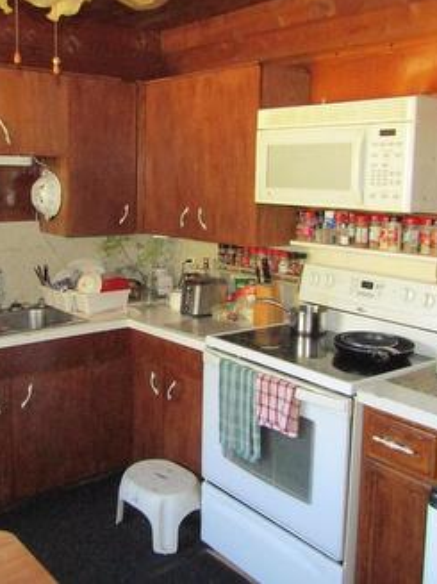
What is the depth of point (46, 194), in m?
3.184
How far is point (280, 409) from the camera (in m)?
2.191
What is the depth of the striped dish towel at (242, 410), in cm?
235.4
